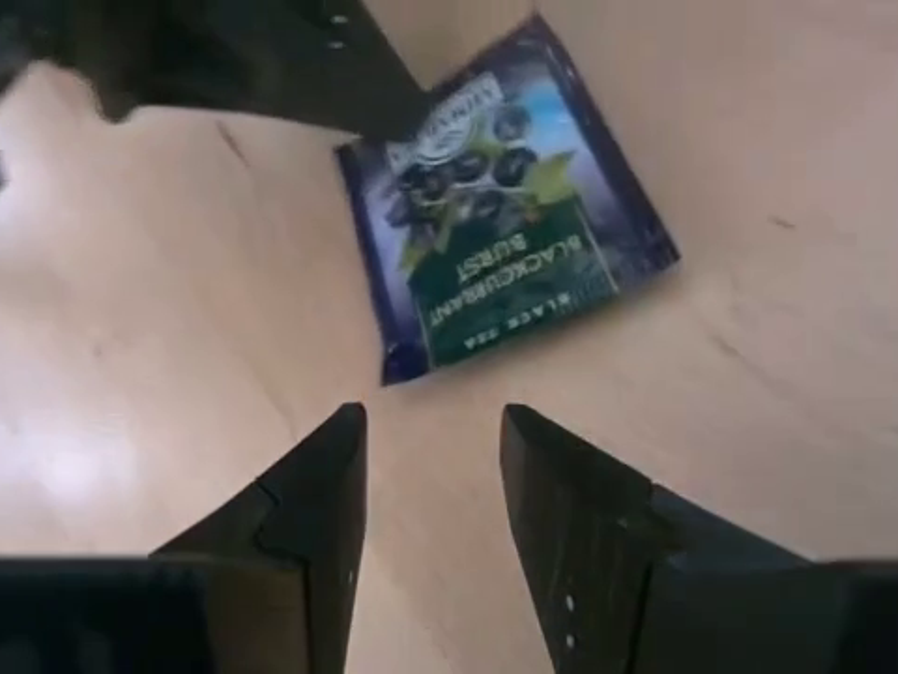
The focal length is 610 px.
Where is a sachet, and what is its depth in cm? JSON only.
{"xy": [509, 197], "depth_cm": 14.0}
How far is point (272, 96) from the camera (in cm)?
15.7
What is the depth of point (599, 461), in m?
0.082
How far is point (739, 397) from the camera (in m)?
0.109
